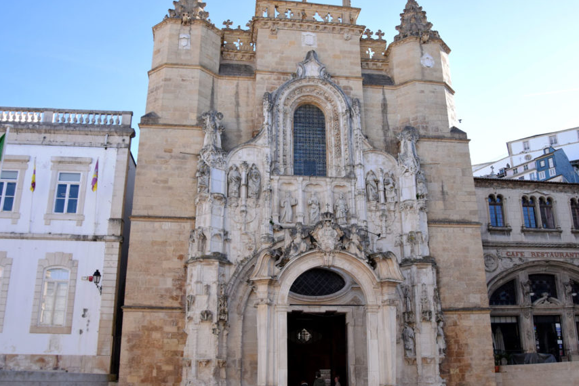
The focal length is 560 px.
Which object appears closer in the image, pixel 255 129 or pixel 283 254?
pixel 283 254

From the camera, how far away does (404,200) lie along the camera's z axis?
2170 cm

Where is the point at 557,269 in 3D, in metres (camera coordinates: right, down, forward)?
(12.86, 3.69, 26.51)

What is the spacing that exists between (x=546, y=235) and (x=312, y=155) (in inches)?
495

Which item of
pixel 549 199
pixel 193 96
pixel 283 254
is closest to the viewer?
pixel 283 254

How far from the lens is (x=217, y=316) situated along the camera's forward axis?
62.8 ft

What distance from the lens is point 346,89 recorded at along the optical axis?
2400cm

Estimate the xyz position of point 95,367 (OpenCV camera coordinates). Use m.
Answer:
(-6.79, 6.11, 19.75)

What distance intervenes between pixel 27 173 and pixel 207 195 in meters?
7.37

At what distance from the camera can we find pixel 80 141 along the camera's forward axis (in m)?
22.6

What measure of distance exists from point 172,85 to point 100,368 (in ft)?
36.2

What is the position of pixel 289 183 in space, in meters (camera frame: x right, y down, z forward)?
(0.02, -0.38, 21.71)

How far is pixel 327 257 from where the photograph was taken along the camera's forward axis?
18.6 meters

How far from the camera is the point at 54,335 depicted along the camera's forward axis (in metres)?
20.0

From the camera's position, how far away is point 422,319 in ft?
65.6

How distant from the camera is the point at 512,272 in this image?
26.0m

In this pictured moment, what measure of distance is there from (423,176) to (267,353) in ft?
31.5

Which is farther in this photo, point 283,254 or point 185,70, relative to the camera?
point 185,70

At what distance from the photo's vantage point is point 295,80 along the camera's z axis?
23124mm

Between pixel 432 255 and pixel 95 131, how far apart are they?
14161 millimetres

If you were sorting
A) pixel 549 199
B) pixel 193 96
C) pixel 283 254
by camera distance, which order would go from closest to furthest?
pixel 283 254 < pixel 193 96 < pixel 549 199

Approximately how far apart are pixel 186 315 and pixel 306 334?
5253mm

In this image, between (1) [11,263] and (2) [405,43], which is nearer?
(1) [11,263]
